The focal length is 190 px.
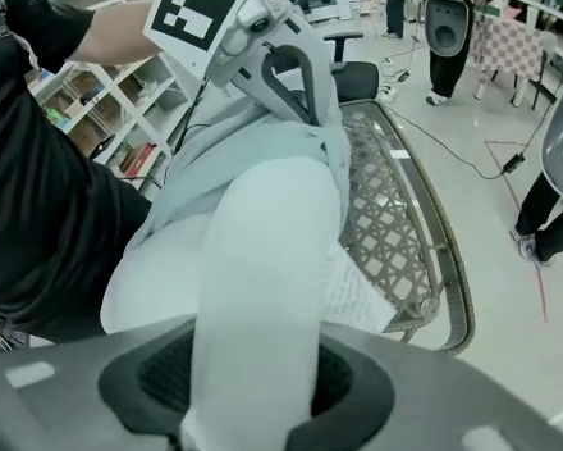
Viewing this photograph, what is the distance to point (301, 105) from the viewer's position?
190mm

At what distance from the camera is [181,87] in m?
2.11

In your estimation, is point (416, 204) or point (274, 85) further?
point (416, 204)

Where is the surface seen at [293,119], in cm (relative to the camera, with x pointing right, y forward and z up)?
(1.5, 18.7, 10.9)

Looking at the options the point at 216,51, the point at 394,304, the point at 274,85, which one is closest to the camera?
the point at 216,51

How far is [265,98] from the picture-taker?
0.557 feet

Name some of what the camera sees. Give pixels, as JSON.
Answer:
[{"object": "printed sheet", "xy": [357, 290]}]

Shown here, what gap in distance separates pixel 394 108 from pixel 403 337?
1.79 m

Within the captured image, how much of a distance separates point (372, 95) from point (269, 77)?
960mm

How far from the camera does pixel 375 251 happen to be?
0.32m

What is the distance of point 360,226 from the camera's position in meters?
0.35

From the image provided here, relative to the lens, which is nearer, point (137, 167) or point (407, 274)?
point (407, 274)

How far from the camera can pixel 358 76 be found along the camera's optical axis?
893 mm

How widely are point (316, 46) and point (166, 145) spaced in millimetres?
2427

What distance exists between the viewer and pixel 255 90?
0.16 meters

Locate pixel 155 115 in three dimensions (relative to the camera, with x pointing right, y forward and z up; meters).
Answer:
(-1.827, 2.238, 1.657)

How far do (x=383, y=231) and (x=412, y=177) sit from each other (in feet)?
0.47

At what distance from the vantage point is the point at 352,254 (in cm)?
33.1
